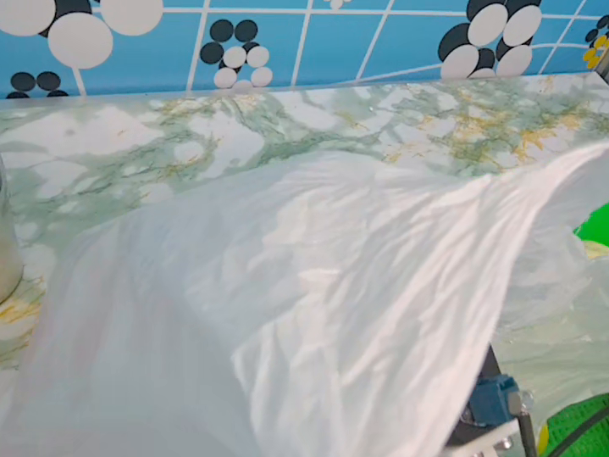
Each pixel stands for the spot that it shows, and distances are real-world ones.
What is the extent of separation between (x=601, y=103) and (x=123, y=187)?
24.27 inches

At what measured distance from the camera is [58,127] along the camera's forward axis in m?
0.51

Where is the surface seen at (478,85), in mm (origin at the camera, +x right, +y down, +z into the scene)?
(219, -168, 697)

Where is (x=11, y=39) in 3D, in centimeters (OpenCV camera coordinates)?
(-25.7, -15.7, 50.3)

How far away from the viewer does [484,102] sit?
2.222 ft

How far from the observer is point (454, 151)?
0.61 m

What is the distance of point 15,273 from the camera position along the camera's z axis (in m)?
0.40

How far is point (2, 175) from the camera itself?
350mm

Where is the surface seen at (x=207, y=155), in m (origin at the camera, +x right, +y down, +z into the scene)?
(-0.088, -0.065, 0.525)

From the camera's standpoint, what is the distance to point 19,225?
17.34 inches

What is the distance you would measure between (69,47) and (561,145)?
0.54m

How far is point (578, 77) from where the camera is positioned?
2.501 ft

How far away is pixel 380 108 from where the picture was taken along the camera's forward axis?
2.054 feet

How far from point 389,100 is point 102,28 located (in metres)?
0.31

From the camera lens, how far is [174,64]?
575 mm
